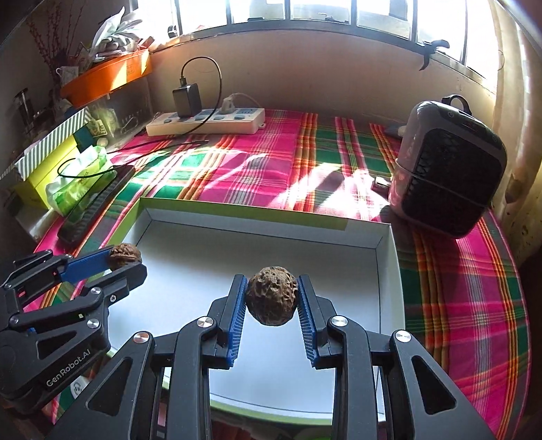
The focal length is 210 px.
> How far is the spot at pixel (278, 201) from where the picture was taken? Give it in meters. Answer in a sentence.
Seen from the camera, the spot at pixel (278, 201) lies at a depth of 0.229 m.
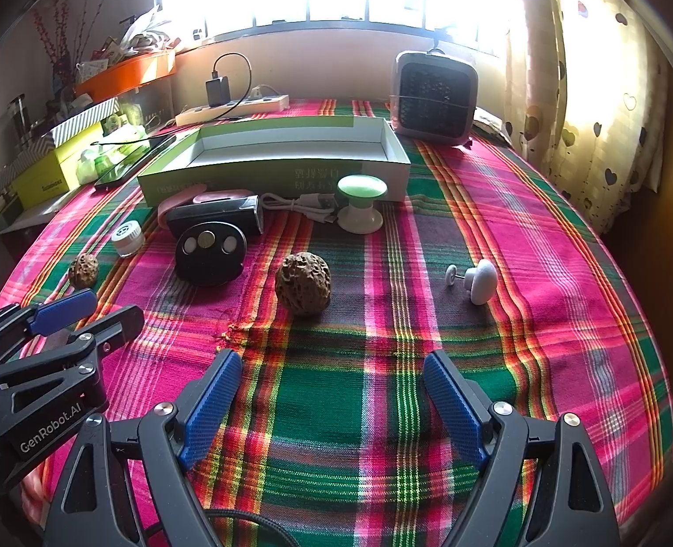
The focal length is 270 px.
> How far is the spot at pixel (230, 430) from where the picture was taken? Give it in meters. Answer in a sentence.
Seen from the camera, the spot at pixel (230, 430) lies at a depth of 0.094 m.
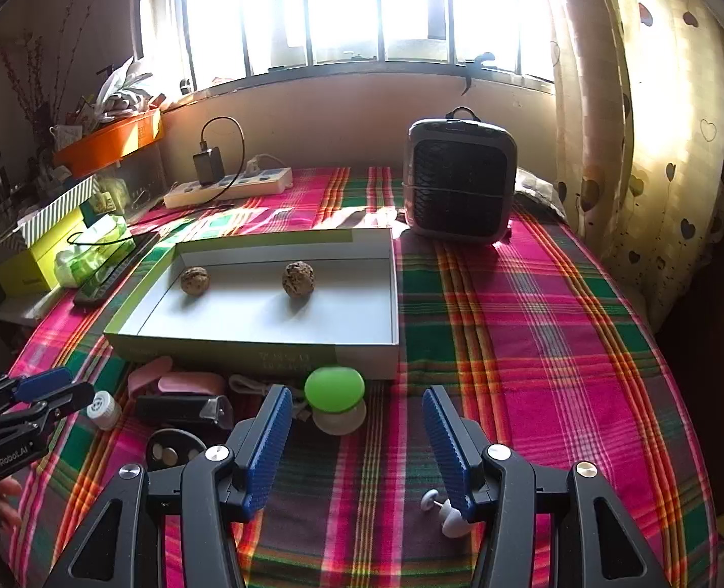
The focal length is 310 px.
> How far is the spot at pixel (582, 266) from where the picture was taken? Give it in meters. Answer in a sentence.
Seen from the camera, the spot at pixel (582, 266) lies at a depth of 0.301 m.
